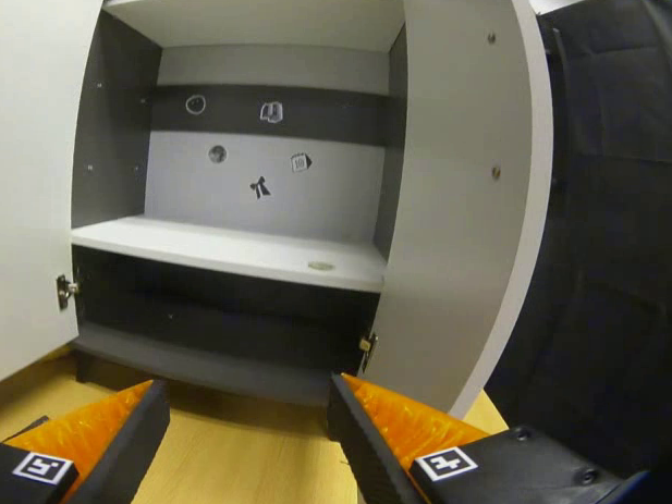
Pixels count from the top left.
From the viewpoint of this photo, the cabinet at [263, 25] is 48 centimetres away.
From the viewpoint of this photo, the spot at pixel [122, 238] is 43 centimetres away.
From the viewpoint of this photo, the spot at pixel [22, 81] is 23 centimetres away.
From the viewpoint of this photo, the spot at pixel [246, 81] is 59 centimetres away.
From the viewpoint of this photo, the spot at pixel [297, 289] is 70 centimetres away.
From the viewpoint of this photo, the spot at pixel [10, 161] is 26 centimetres away.
